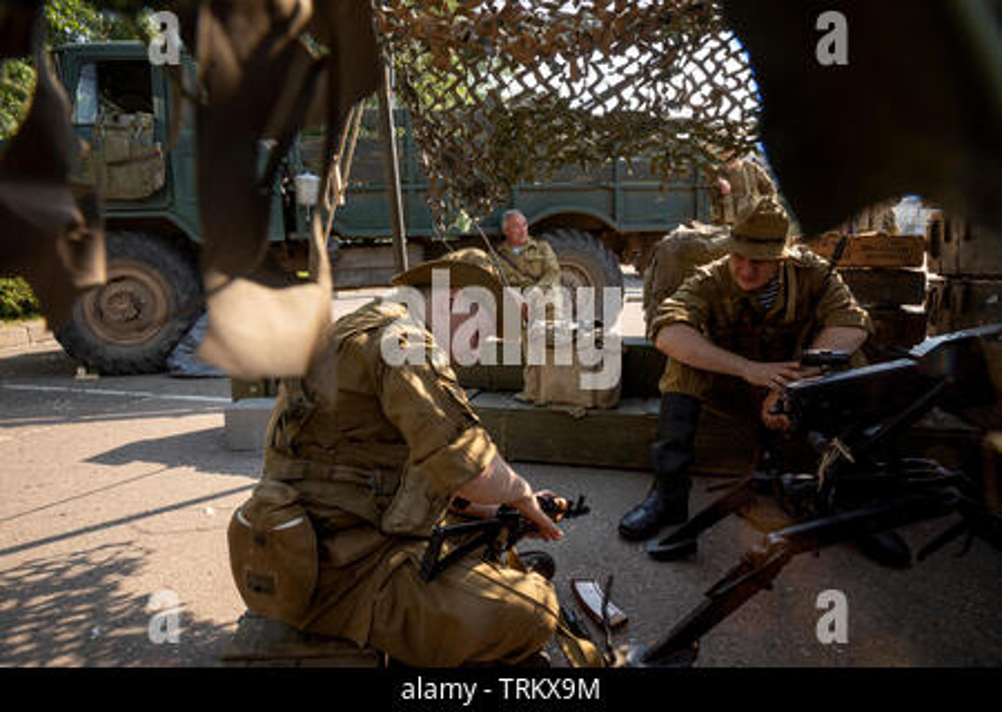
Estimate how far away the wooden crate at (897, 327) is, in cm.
374.2
